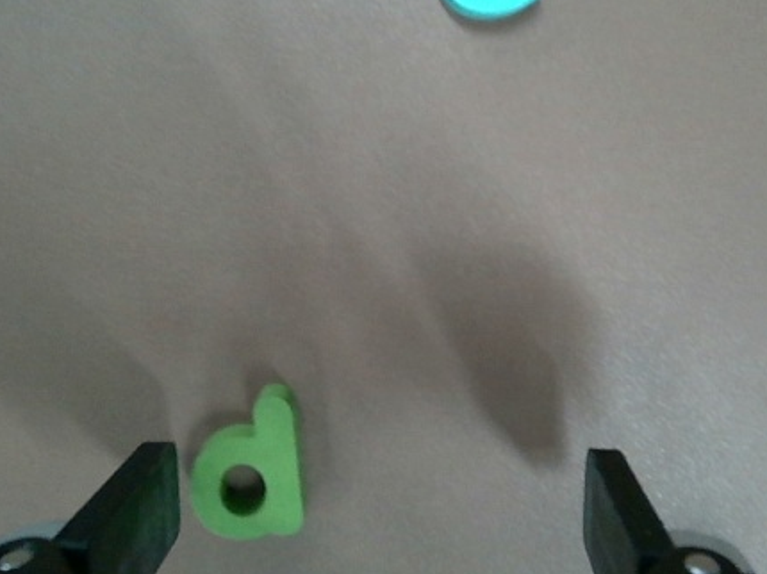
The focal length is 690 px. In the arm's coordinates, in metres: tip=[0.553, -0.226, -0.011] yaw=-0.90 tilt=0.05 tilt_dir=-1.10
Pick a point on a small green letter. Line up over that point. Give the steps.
Small green letter: at (239, 512)
Spot straight below the gripper: (383, 482)
Offset right in the image ≈ -0.031 m
Offset up in the image ≈ -0.001 m
Image right, in the arm's axes = (cos(yaw), sin(yaw)) = (cos(-0.90), sin(-0.90)) = (0.622, -0.783)
Image up, in the arm's axes = (-sin(yaw), cos(yaw)) = (0.783, 0.622)
Move = offset right × image right + offset up × image up = -0.031 × (0.622, -0.783) + (-0.001) × (0.783, 0.622) = (-0.020, 0.024) m
New position = tip + move = (0.553, -0.226) + (-0.020, 0.024) = (0.533, -0.202) m
Distance to move = √((-0.020)² + 0.024²) = 0.031 m
Lined up before the move (within 0.02 m)? 0.031 ≥ 0.02, so no
